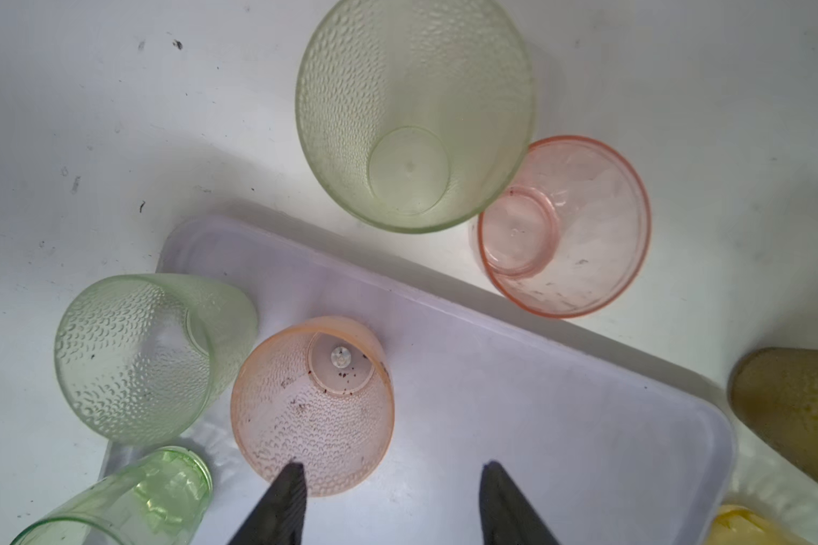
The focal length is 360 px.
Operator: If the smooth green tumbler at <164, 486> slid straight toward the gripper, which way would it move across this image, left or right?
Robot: right
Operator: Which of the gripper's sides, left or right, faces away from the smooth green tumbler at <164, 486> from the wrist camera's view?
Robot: right
